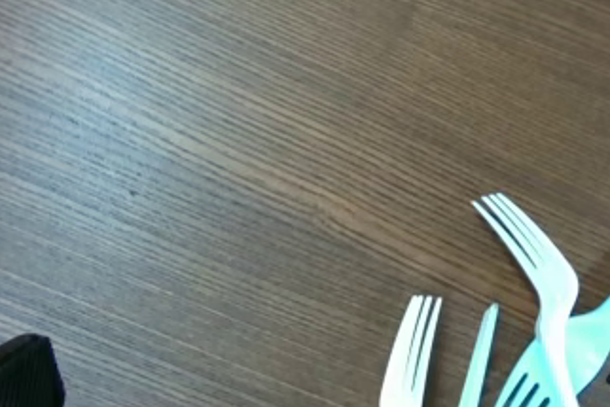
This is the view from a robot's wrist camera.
what's the side-to-side gap from the fingers to the white fork near (x=400, y=404)
Report lengths in cm.
right: 2

How much higher or lower than the tool line is the white fork near (x=400, y=404), as seen by the wrist camera in cm?
down: 11

Tell me whether the jaws would still fall short of the white fork near (x=400, y=404) once pushed 6 centimeters along their axis.
Yes.

